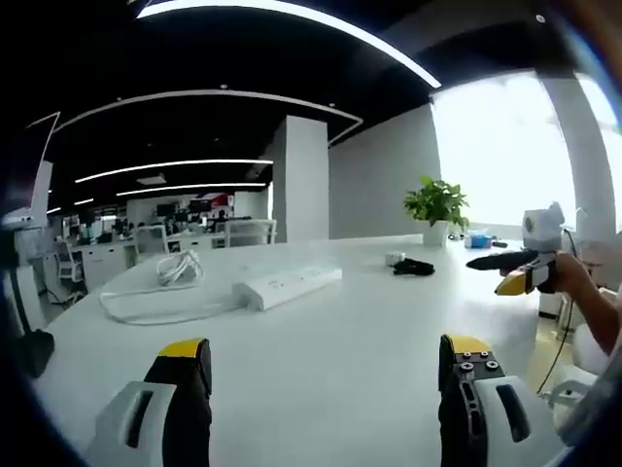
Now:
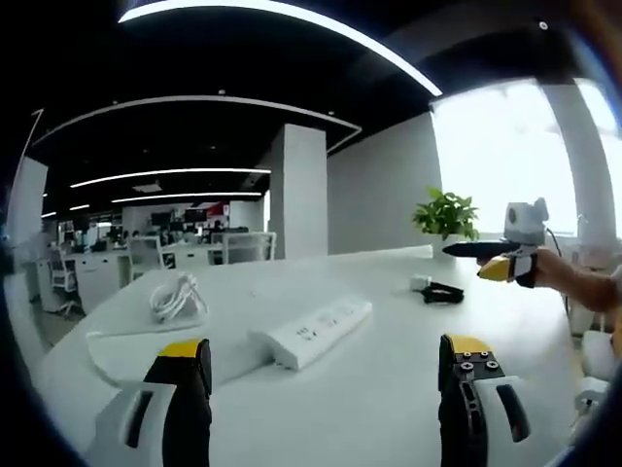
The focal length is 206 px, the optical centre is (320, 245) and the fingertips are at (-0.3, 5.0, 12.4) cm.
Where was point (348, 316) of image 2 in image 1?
[316, 276]
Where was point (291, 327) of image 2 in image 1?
[264, 279]
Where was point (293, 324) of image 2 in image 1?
[266, 277]
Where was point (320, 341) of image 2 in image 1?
[286, 291]
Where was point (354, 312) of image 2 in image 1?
[321, 274]
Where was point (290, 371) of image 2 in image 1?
[258, 311]
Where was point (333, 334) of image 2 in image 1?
[300, 287]
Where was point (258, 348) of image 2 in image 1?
[238, 299]
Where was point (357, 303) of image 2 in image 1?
[327, 268]
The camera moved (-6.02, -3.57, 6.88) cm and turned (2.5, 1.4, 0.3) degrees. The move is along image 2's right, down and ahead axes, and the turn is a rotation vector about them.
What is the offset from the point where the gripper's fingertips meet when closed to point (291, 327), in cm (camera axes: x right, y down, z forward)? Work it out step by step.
Same point in image 1: (264, 279)
Lens distortion: too large to triangulate
Depth ~ 25.4 cm
Right of the camera ~ -3.9 cm
Down from the camera ~ 10.8 cm
From the fingertips = (right, down, depth) - fingertips = (-3.9, 10.8, 25.4) - (-0.3, 5.0, 12.4) = (-3.6, 5.8, 13.0) cm
Between the fingers? no
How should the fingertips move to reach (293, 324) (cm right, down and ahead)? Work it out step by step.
Same point in image 1: (266, 277)
Lens distortion: too large to triangulate
Depth ~ 26.3 cm
Right of the camera ~ -3.7 cm
Down from the camera ~ 10.7 cm
From the fingertips = (right, down, depth) - fingertips = (-3.7, 10.7, 26.3) - (-0.3, 5.0, 12.4) = (-3.4, 5.7, 13.9) cm
Between the fingers? no
